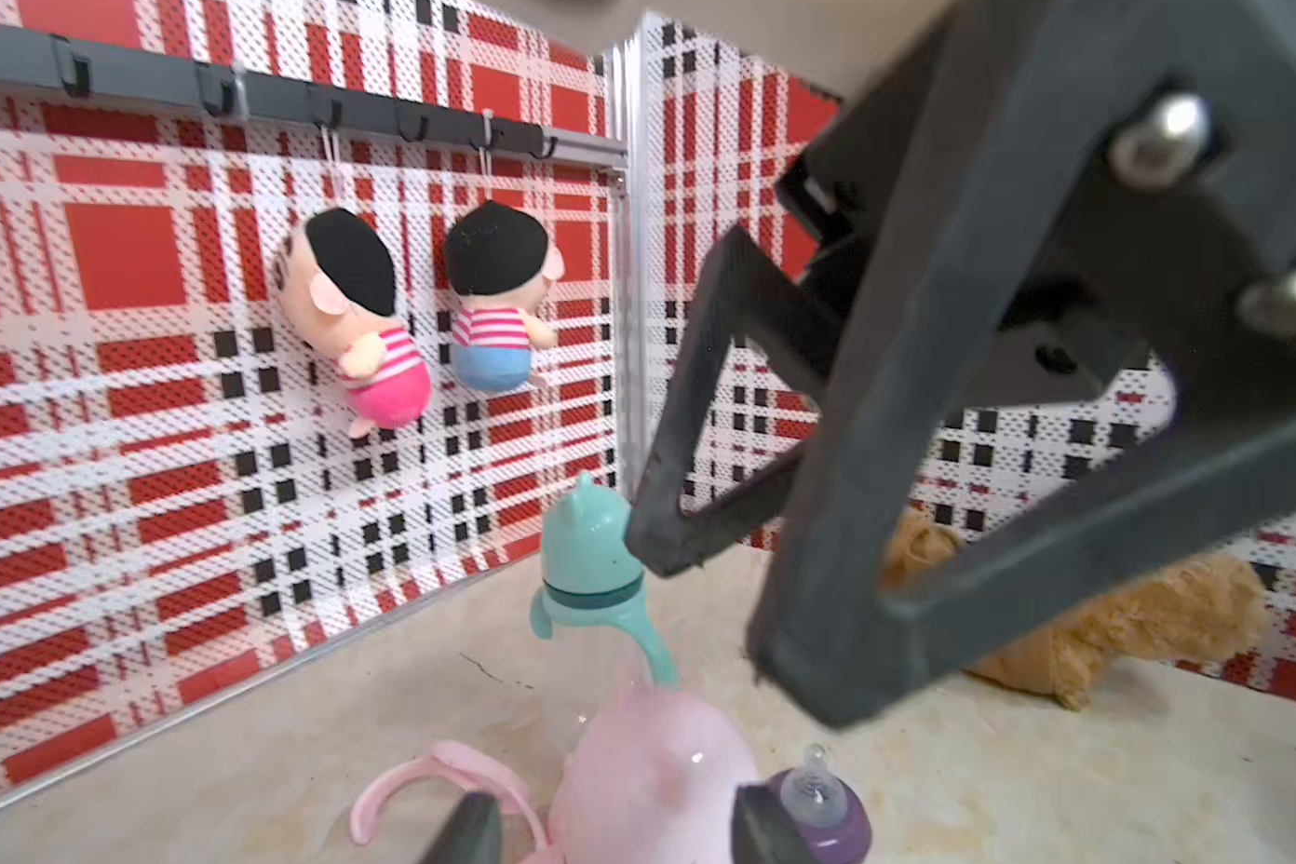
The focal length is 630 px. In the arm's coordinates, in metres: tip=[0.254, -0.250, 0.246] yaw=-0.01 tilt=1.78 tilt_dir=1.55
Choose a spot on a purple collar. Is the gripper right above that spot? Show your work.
Purple collar: at (819, 812)
Going straight down, the gripper lands: below the picture
Gap right in the picture: about 0.114 m
Gap up in the picture: about 0.224 m
Picture right, in the arm's axes = (cos(yaw), sin(yaw)) = (cos(-0.01), sin(-0.01)) = (1.000, -0.010)
Picture up, in the arm's axes = (-sin(yaw), cos(yaw)) = (0.010, 1.000)
Move = gap right * picture right + gap up * picture up = 0.114 * (1.000, -0.010) + 0.224 * (0.010, 1.000) = (0.116, 0.223) m
New position = tip + move = (0.254, -0.250) + (0.116, 0.223) = (0.370, -0.027) m
Distance to move = sqrt(0.116^2 + 0.223^2) = 0.251 m
Lined up (within 0.02 m)? 0.251 >= 0.02, so no
